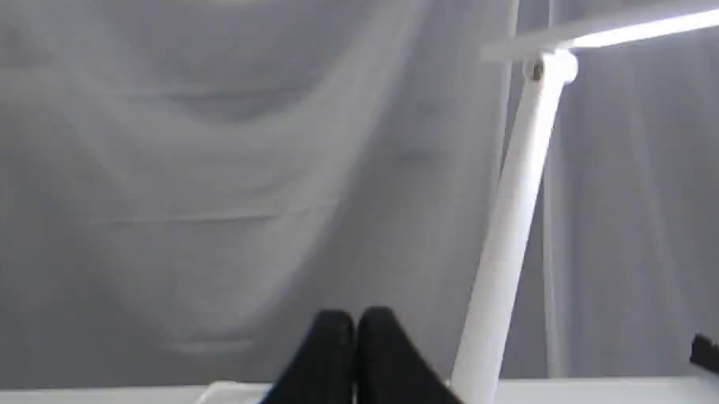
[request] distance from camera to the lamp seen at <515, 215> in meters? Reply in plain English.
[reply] Roughly 0.48 m from the viewpoint.
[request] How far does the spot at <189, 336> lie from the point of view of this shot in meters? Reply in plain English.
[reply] Its depth is about 1.48 m.
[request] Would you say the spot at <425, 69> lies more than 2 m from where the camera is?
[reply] No
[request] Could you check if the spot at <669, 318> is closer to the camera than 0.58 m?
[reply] No
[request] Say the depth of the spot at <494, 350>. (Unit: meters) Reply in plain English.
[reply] Looks like 0.52 m.
